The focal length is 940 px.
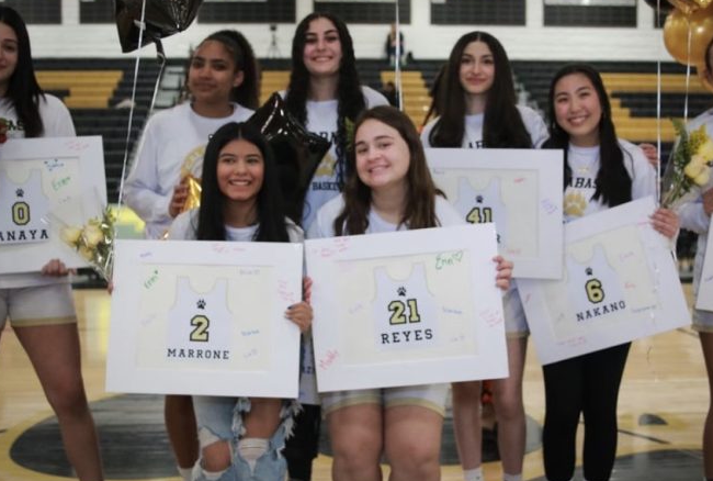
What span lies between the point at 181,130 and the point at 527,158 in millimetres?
1059

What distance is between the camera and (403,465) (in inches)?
94.5

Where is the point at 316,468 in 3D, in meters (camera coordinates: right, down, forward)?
(-0.15, 0.87, 3.59)

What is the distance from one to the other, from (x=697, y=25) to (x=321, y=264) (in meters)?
1.79

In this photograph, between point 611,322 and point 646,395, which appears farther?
point 646,395

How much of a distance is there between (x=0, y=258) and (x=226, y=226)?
65 centimetres

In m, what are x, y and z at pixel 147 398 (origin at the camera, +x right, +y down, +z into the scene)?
(-1.04, 0.78, 4.67)

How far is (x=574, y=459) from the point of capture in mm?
2739

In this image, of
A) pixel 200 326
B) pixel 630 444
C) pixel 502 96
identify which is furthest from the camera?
pixel 630 444

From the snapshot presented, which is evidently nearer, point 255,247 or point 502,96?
point 255,247

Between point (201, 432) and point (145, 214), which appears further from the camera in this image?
point (145, 214)

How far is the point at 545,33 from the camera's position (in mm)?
16319

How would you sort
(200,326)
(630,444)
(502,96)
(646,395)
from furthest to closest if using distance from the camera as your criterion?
(646,395)
(630,444)
(502,96)
(200,326)

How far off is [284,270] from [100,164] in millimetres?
704

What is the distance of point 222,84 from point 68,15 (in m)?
14.3

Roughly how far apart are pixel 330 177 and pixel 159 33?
70 centimetres

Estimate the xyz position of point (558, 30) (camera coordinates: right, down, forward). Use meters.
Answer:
(3.53, -3.66, 16.33)

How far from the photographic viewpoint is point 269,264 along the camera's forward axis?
2354mm

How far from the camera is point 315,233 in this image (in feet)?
8.45

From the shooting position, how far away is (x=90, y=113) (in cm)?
1411

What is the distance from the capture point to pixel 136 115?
14.4 m

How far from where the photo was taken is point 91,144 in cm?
269

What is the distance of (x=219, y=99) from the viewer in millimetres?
2950
